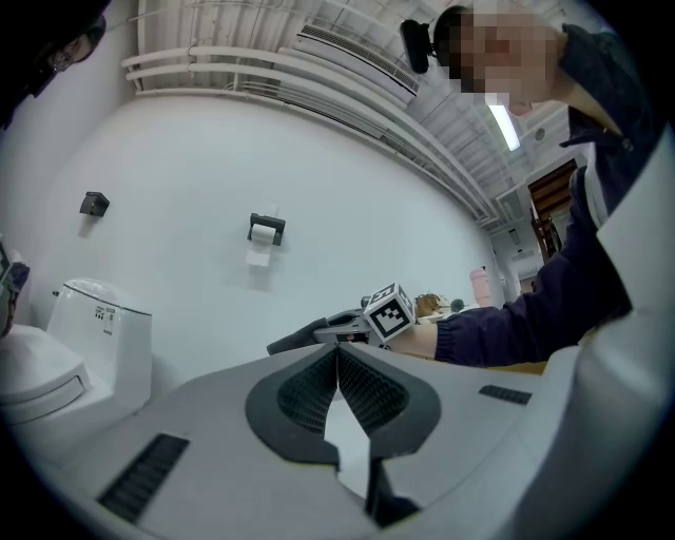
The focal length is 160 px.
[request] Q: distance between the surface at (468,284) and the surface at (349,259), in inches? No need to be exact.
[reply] 77
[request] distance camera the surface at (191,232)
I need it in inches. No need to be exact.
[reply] 24
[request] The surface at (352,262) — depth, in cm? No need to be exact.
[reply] 99
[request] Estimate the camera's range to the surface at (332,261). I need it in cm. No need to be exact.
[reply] 92
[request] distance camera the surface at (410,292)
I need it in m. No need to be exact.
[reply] 1.18
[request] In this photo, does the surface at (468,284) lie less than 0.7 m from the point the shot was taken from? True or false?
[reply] False.
